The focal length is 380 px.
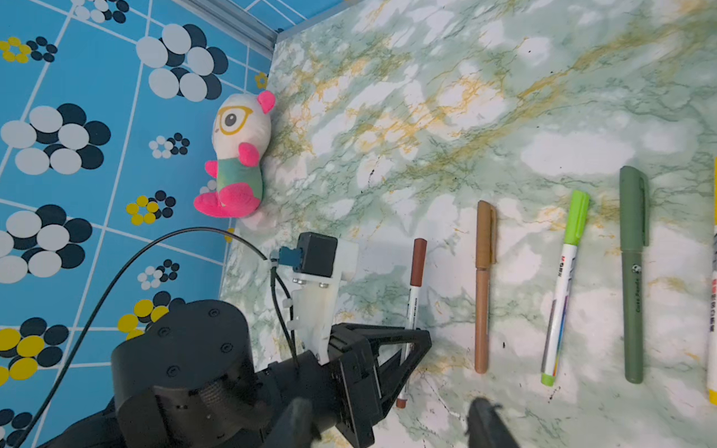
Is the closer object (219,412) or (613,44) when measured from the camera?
(219,412)

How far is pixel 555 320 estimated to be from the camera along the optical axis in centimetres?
27.3

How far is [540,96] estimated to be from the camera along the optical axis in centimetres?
32.0

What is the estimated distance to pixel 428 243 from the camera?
1.244 ft

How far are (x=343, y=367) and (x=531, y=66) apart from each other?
0.970 feet

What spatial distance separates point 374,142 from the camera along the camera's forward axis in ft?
1.525

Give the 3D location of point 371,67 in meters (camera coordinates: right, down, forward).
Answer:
(0.021, -0.198, 0.494)

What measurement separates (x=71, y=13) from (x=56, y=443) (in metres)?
0.569

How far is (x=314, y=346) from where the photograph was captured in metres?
0.306

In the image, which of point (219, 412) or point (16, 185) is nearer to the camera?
point (219, 412)

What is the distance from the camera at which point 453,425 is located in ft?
1.071

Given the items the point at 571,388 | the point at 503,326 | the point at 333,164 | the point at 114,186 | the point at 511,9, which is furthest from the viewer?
the point at 114,186

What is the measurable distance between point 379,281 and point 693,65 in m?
0.319

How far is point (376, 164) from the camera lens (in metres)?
0.454

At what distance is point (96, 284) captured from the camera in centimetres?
61.9

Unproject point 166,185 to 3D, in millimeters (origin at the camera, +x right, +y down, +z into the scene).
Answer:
(-329, -65, 674)

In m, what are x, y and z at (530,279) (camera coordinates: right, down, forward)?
(0.143, 0.042, 0.300)

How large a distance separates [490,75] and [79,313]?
2.170 feet

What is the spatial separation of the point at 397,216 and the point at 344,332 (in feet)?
0.485

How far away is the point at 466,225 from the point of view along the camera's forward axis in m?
0.352

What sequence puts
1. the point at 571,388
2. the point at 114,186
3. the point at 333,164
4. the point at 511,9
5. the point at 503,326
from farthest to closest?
the point at 114,186 > the point at 333,164 > the point at 511,9 > the point at 503,326 > the point at 571,388

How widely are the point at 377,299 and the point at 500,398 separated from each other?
0.507 feet

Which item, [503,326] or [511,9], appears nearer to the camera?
[503,326]
